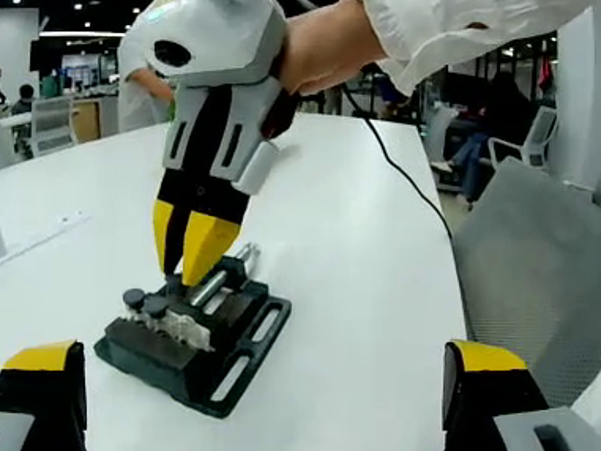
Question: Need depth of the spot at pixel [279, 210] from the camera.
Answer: 58.1 centimetres

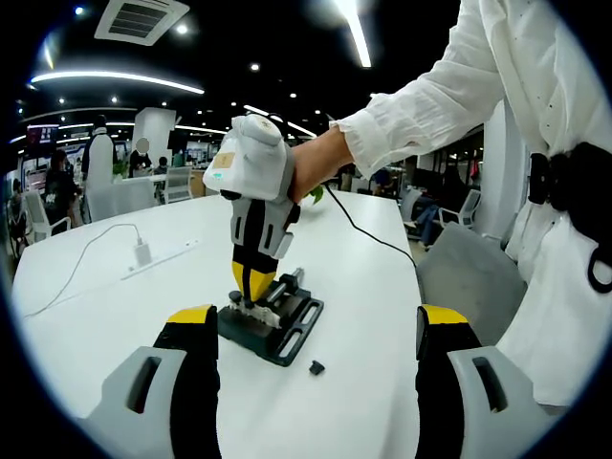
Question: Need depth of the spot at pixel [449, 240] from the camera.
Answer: 40.6 centimetres

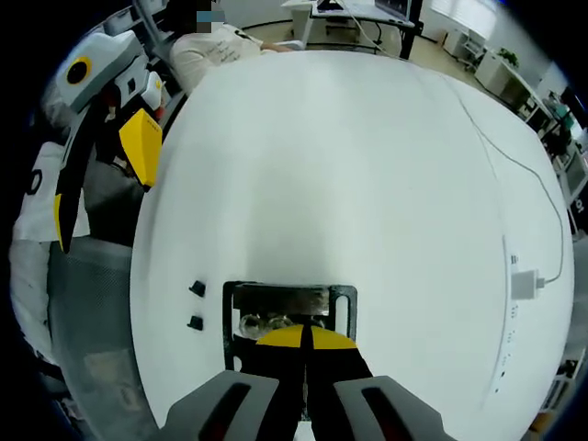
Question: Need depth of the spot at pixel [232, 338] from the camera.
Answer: 17.3 centimetres

